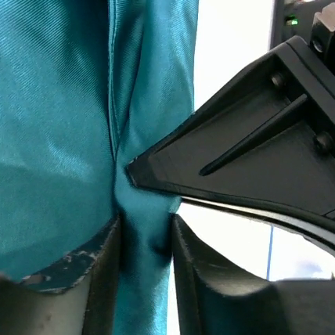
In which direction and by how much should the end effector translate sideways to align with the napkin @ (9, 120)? 1.9 inches to the left.
